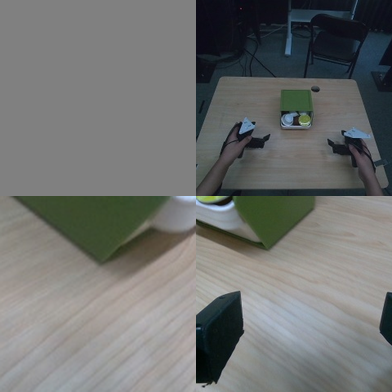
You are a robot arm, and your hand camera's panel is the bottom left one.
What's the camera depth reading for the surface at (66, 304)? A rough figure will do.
18 cm
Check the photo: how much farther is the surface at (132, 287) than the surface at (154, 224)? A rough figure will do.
3 cm
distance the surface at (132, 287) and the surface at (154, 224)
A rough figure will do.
4 cm
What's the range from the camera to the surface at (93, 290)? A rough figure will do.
19 cm
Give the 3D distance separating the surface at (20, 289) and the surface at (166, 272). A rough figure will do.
9 cm
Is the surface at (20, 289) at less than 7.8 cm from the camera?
no
